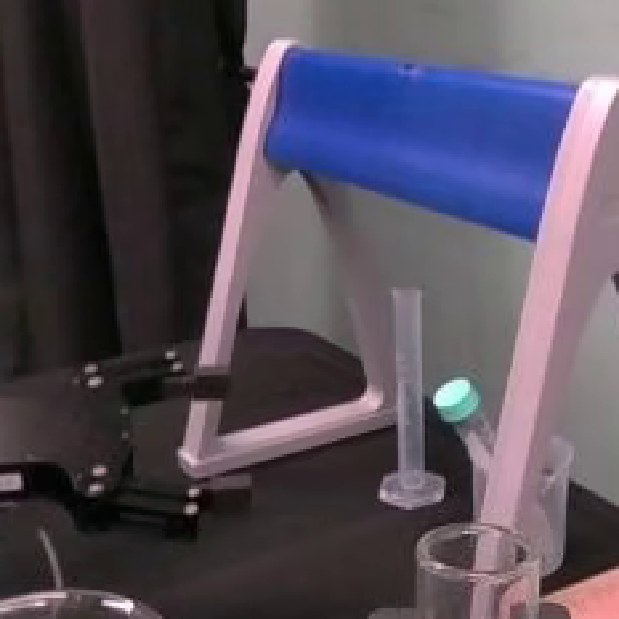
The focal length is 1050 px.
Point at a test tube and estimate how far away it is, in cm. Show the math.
Location: (410, 487)
Edges: (413, 288), (413, 508)
Span in pixels = 508 - 288 = 220 px
Real span ≈ 13.8 cm
Distance from the camera = focal length * real span / span in pixels = 1050 * 13.8 / 220 = 65.9 cm
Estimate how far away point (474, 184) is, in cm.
49.1
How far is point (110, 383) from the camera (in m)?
0.505
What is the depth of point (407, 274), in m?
1.291
